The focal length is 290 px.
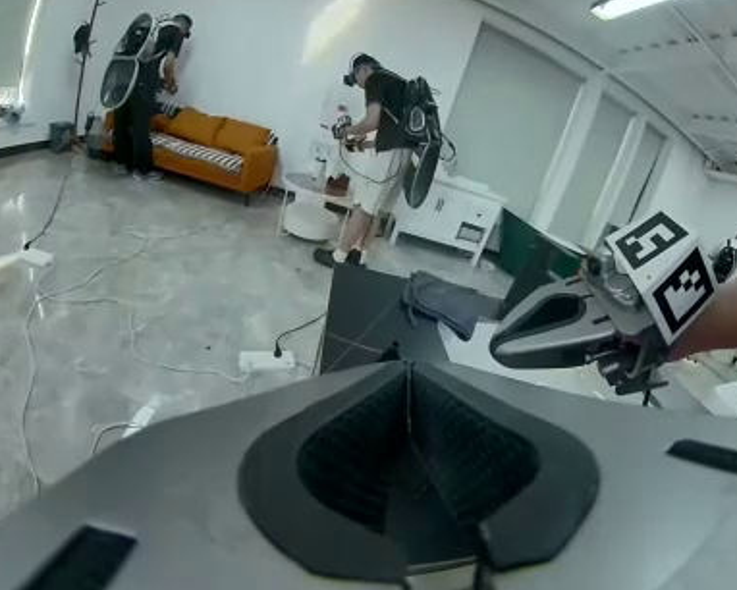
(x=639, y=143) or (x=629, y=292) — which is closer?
(x=629, y=292)

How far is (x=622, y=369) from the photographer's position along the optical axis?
0.208 metres

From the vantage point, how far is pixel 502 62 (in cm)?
228.7

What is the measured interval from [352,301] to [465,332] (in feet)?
0.679

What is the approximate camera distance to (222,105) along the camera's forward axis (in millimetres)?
2504

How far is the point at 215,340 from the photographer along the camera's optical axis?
1.259m

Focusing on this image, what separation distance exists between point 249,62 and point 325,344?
327.7 cm

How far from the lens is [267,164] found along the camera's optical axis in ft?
8.647

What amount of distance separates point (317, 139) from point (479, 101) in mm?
1823

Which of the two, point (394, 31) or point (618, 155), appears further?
point (618, 155)

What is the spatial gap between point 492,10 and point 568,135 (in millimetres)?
1755

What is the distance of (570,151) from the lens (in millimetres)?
2719

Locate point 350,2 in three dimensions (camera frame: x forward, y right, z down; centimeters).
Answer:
(197.5, -26.7, -285.0)

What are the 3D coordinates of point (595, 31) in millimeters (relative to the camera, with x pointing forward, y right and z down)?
(1723, 2443, -2693)

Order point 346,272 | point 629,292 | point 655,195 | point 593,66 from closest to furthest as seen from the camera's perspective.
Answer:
point 629,292, point 346,272, point 593,66, point 655,195

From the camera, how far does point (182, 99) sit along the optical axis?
2.436 m

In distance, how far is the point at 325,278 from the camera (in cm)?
194.4

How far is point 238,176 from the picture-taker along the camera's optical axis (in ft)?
7.578

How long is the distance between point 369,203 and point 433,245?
56.12 inches

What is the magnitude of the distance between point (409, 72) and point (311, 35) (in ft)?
3.604

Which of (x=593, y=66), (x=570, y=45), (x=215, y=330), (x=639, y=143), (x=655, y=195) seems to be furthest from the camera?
(x=655, y=195)

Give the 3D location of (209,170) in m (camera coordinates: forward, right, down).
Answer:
(2.295, -1.455, -1.040)

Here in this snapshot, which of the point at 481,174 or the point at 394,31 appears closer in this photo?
the point at 394,31
